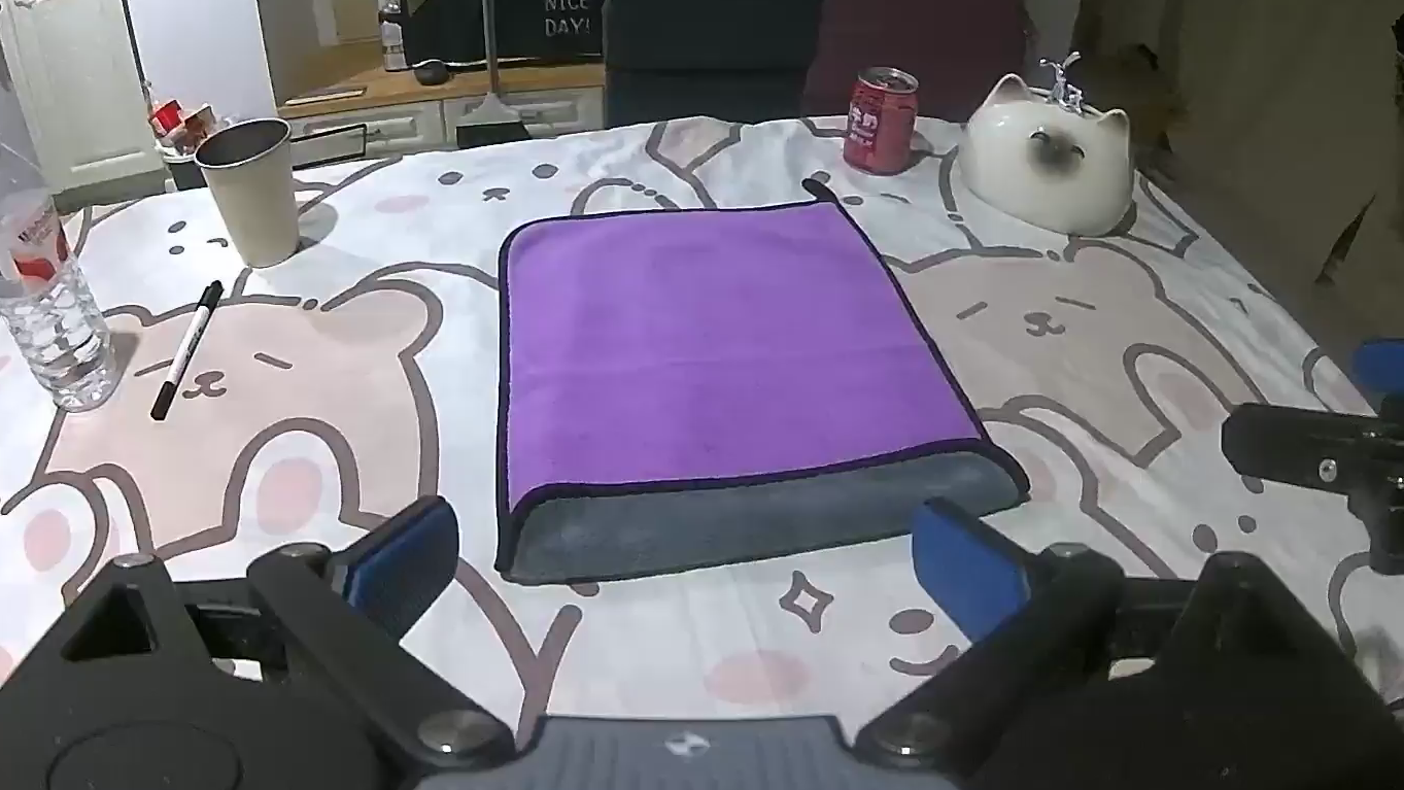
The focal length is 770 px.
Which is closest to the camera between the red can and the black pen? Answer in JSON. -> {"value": "black pen"}
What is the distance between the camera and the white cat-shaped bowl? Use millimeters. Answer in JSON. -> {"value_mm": 625}
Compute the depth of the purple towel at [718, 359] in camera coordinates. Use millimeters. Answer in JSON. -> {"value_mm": 498}
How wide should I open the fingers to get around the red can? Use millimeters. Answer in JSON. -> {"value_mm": 63}
